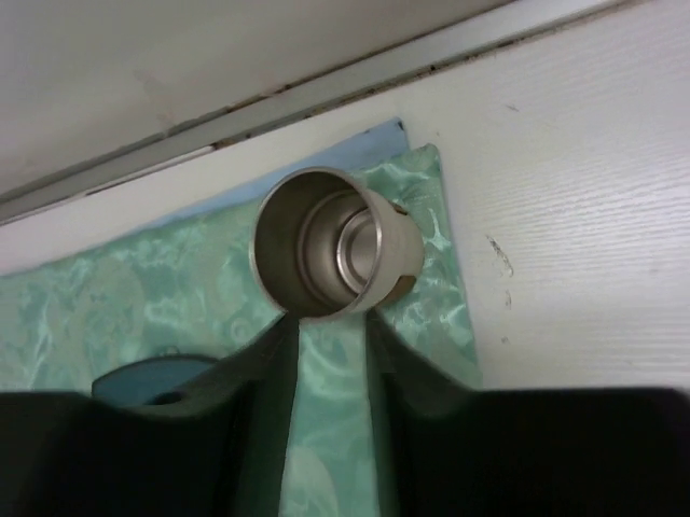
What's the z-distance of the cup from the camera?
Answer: Around 273 millimeters
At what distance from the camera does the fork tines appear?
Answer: No fork tines in this image
